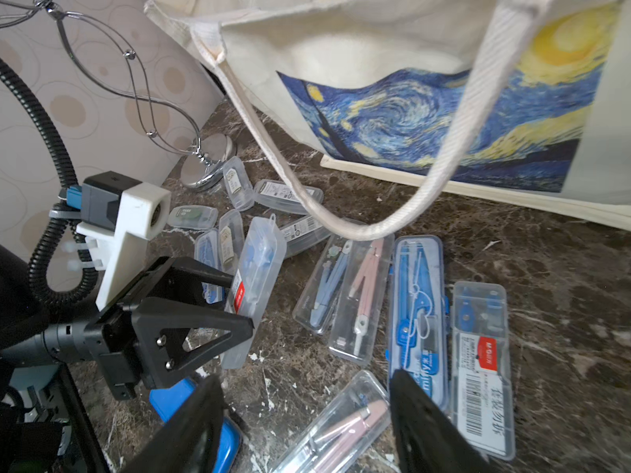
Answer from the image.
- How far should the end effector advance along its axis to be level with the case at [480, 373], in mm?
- About 84mm
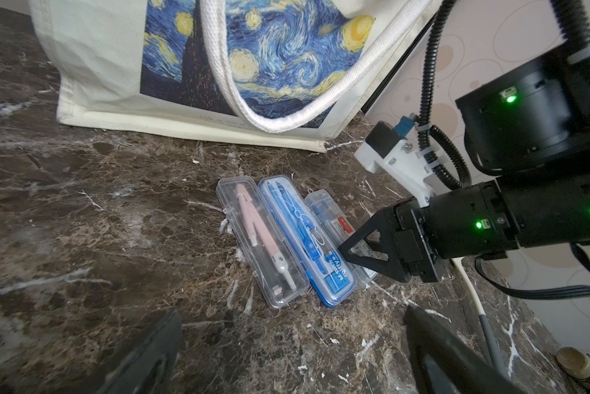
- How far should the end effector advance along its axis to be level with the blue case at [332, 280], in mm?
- About 108mm
